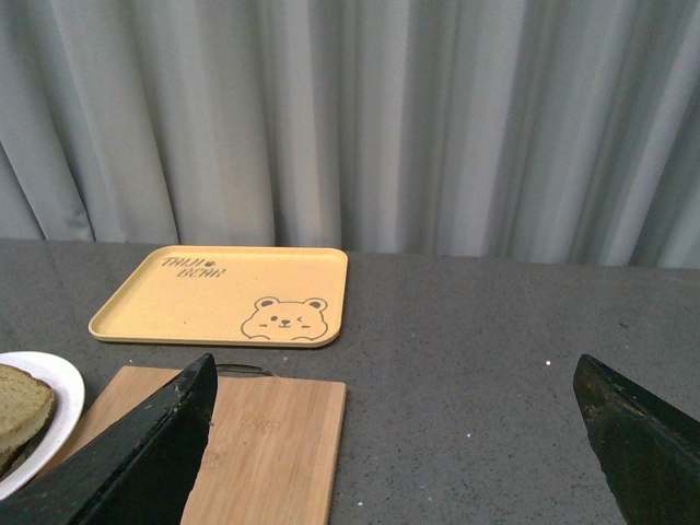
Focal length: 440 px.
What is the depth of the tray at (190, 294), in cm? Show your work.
Physical span ~ 31.6 cm
Opposite edges: (113, 293), (342, 298)
Span in pixels = sqrt((342 - 113)**2 + (298 - 293)**2) = 229 px
Depth = focal length * physical span / span in pixels = 440 * 31.6 / 229 = 60.7 cm
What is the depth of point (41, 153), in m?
0.664
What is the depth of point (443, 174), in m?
0.683
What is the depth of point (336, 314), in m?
0.566
